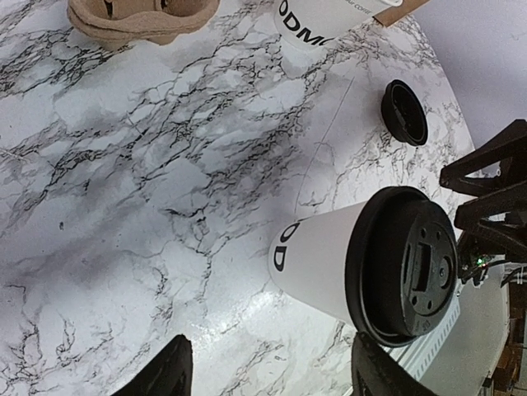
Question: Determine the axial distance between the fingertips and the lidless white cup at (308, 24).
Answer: 0.207 m

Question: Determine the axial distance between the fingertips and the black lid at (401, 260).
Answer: 0.026 m

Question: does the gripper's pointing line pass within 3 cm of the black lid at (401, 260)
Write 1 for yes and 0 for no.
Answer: 0

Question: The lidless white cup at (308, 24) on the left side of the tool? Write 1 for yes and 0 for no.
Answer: 0

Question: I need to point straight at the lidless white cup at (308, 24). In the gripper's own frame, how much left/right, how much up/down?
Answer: 0.035 m right / 0.146 m up

